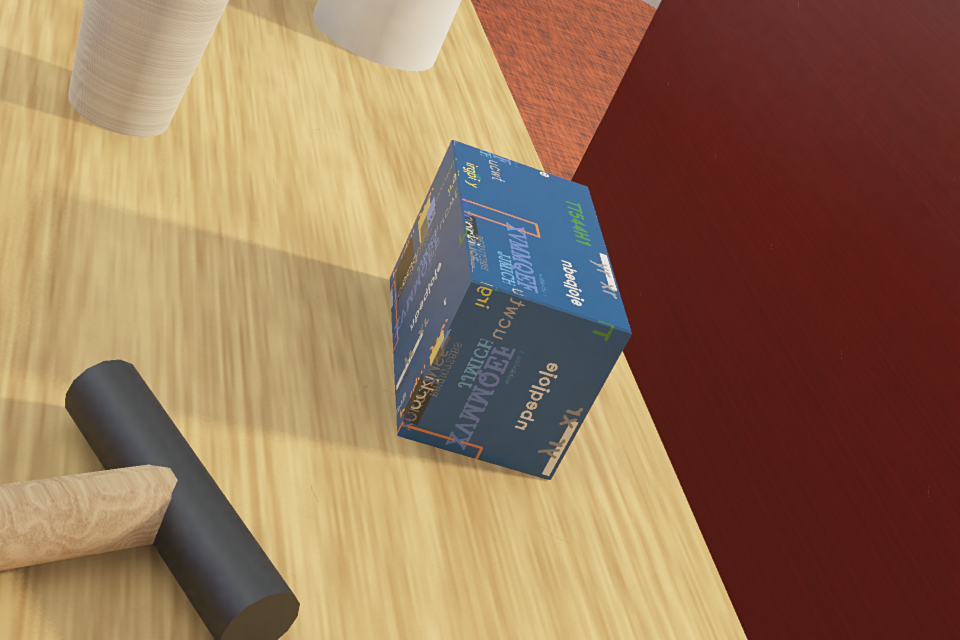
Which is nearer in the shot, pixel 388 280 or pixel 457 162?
pixel 457 162

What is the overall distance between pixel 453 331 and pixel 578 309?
0.155 feet

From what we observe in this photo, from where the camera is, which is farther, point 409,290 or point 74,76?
point 74,76

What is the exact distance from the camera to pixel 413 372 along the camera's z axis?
57.6cm

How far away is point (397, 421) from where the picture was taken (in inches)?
22.69

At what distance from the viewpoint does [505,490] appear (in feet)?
1.872

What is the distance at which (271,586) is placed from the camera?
43.4cm

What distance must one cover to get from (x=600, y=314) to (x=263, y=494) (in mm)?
142

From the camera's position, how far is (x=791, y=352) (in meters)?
1.216

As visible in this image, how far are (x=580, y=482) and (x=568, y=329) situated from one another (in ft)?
0.256

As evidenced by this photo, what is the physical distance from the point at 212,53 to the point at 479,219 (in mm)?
281

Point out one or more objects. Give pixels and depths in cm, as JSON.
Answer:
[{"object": "box", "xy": [503, 313], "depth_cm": 54.4}]

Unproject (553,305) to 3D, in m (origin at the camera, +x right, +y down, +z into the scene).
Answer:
(0.027, -0.005, 0.545)

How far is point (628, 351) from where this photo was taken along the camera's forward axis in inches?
58.47

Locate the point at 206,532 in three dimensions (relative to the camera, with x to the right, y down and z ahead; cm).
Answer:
(-8.2, 6.4, 44.5)

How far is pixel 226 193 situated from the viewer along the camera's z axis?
2.215 feet

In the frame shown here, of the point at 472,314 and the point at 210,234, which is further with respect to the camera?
the point at 210,234

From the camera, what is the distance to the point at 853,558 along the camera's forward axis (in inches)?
42.47
